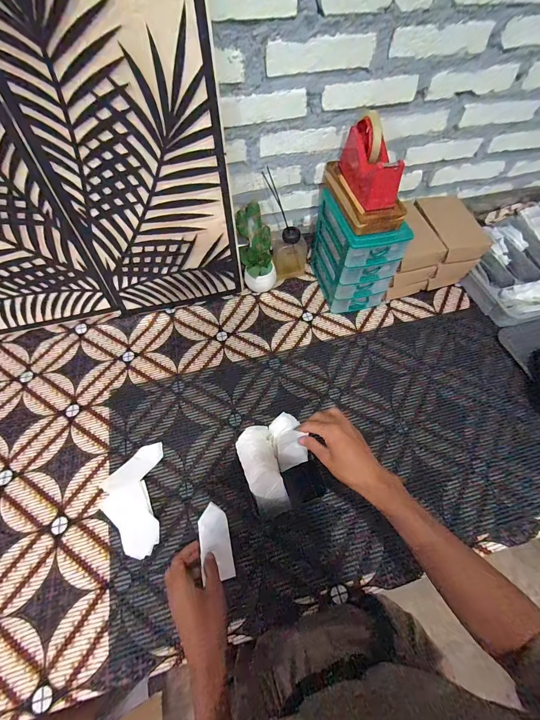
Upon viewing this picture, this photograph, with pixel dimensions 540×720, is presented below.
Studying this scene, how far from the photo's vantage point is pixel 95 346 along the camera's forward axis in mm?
711

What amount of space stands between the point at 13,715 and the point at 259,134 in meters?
0.96

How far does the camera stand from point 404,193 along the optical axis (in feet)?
2.58

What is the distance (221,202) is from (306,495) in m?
0.58

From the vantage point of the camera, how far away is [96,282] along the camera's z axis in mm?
683

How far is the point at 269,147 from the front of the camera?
604 millimetres

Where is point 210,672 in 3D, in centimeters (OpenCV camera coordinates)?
(-6.5, 34.3, 34.7)

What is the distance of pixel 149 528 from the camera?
0.52m

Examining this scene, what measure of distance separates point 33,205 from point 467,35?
0.81 metres

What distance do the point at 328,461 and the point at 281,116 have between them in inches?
23.93

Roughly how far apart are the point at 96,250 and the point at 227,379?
1.219ft

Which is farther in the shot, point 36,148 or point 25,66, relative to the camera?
point 36,148

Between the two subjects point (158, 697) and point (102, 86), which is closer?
point (102, 86)

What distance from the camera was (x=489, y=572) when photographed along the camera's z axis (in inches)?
13.84

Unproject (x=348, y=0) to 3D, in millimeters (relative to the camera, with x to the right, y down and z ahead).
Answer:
(119, -541, 460)

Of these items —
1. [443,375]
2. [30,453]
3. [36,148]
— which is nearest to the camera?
[36,148]

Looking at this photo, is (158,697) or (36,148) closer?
(36,148)

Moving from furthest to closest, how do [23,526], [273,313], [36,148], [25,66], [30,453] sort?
[273,313] → [30,453] → [23,526] → [36,148] → [25,66]

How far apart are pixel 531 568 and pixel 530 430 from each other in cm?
99.3

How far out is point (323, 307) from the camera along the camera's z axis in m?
0.77

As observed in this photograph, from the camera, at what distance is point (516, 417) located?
0.62 meters

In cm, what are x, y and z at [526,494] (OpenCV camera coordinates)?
(45.2, 23.7, 55.2)

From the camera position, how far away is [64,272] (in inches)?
25.34
